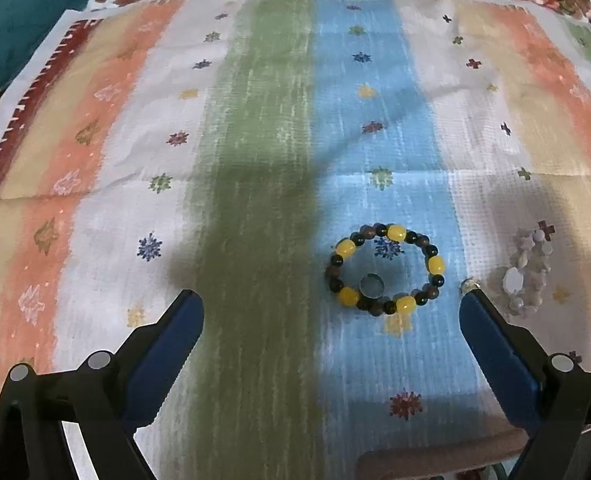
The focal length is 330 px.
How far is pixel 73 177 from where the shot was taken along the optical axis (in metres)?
0.286

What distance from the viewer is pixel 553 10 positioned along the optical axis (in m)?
0.394

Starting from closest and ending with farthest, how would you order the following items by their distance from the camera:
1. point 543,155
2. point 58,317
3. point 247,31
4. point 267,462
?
1. point 267,462
2. point 58,317
3. point 543,155
4. point 247,31

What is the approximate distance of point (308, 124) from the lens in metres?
0.292

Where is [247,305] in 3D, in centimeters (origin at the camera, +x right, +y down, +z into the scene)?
(-3.4, 4.6, 22.7)

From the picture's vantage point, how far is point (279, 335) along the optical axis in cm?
21.6

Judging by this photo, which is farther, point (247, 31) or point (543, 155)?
point (247, 31)

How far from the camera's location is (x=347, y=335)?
0.703 ft

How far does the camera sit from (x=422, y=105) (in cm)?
29.1

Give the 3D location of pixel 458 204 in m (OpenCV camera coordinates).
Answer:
(0.133, -0.027, 0.245)

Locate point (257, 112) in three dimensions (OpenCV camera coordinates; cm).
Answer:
(-3.9, -12.2, 30.2)

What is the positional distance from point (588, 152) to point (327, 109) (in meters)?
0.308

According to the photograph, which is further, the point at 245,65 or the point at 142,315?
the point at 245,65

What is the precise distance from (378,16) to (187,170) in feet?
1.088

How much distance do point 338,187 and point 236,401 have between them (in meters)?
0.179

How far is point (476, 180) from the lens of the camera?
0.251 meters

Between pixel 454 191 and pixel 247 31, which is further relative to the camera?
pixel 247 31

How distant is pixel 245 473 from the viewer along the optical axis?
173mm

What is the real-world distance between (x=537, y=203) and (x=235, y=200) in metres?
0.266

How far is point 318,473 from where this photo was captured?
0.173 meters

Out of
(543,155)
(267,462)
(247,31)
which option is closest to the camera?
(267,462)

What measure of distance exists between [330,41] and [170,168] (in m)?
0.243

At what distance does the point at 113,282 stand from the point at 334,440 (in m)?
0.199
